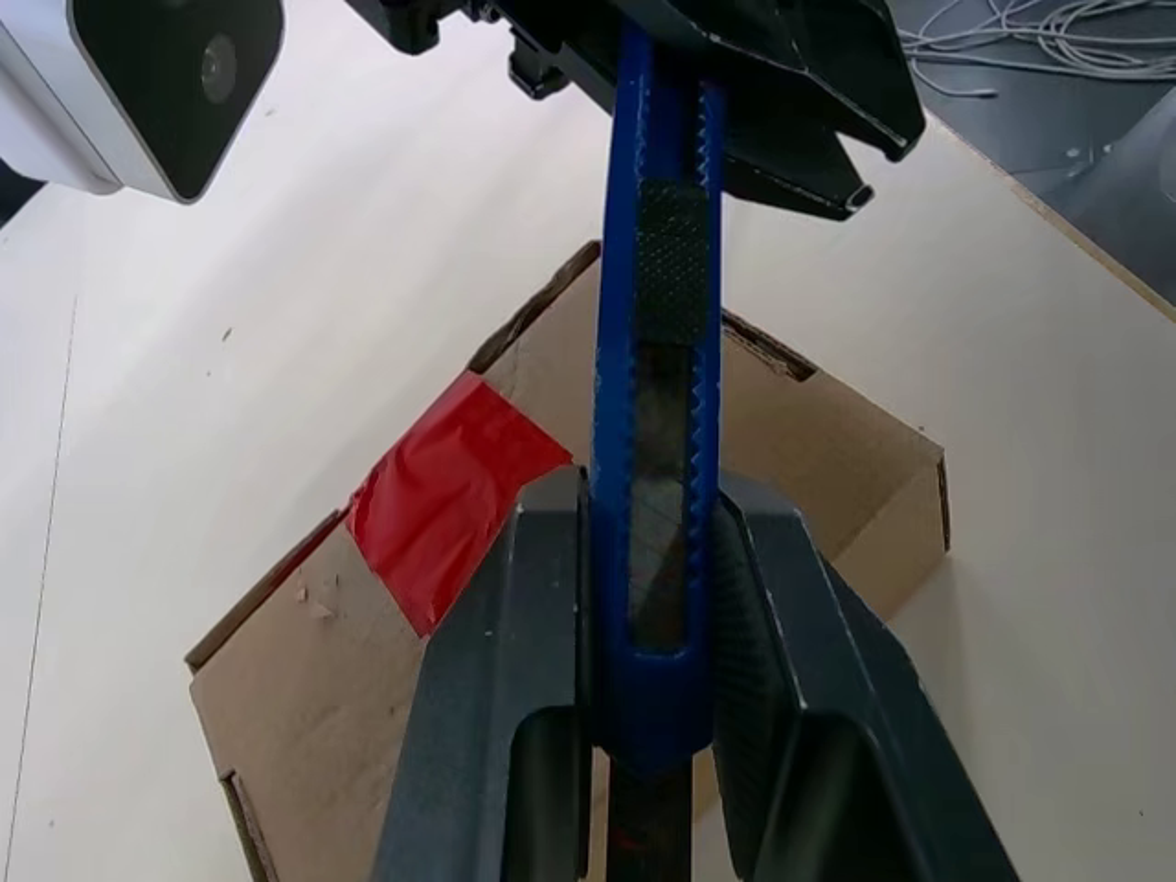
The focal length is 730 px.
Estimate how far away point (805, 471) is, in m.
0.138
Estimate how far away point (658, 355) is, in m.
0.088
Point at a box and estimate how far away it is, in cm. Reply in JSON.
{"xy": [816, 441], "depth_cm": 13.9}
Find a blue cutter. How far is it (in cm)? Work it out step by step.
Pixel: (655, 388)
Edges: (593, 397), (718, 401)
Apparent size = √((718 − 593)² + (401 − 397)²) = 125 px
Physical size ≈ 1.5 cm
Depth = focal length × physical size / apparent size = 730 × 1.5 / 125 = 8.8 cm
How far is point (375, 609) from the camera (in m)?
0.165
